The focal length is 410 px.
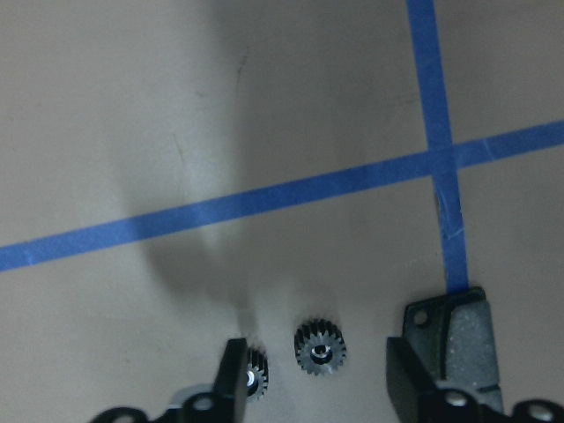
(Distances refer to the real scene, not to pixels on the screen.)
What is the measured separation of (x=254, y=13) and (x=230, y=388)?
128mm

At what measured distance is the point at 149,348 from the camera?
0.18m

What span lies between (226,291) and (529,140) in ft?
0.46

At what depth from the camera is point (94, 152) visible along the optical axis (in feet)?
0.52

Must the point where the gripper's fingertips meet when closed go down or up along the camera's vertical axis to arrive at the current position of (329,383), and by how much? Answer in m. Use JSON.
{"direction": "down", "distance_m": 0.022}

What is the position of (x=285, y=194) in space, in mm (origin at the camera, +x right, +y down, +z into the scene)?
(1, -8, 166)

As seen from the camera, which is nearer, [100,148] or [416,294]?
[100,148]

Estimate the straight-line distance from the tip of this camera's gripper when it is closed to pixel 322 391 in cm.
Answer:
4.0

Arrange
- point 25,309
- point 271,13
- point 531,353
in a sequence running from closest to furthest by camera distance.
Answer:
point 271,13 < point 25,309 < point 531,353

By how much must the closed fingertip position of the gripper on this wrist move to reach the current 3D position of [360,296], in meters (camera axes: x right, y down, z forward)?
(0.021, -0.021, 0.019)

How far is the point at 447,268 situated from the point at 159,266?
4.86 inches

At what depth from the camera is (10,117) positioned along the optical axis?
0.15 m

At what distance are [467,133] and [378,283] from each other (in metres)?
0.07

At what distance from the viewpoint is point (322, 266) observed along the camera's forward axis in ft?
0.57

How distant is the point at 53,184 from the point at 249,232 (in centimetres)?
7.9

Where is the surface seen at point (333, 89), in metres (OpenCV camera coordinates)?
(0.019, -0.048, 0.157)

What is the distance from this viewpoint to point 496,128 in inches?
6.49

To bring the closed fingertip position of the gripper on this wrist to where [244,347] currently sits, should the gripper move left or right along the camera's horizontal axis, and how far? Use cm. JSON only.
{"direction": "left", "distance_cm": 2.7}

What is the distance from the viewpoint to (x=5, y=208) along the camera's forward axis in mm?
161

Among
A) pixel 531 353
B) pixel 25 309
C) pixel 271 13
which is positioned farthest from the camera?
pixel 531 353

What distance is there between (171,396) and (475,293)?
0.14 metres

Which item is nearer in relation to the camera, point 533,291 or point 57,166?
point 57,166

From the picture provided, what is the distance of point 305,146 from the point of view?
0.16 m

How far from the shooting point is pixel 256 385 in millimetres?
178

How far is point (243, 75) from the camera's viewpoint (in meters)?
0.15

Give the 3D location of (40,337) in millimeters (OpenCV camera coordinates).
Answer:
(-104, 53, 175)
